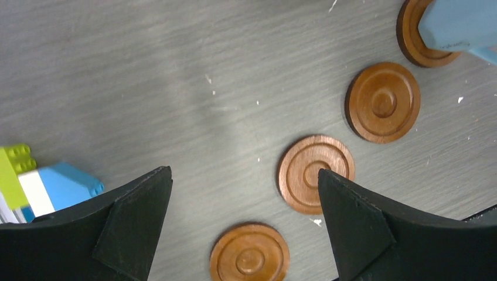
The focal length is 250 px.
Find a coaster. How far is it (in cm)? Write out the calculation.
Position in the image: (318, 152)
Opposite edges: (286, 201), (341, 142)
Size in the image = √((341 - 286)² + (201 - 142)²) = 81 px
True size ≈ 10.7 cm
Distance = focal length · true size / size in the image = 250 · 10.7 / 81 = 33.0 cm
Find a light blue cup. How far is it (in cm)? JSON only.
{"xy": [458, 23], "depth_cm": 27.6}
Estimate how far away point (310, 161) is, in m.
0.34
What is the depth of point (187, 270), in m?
0.34
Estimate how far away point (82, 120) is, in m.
0.29
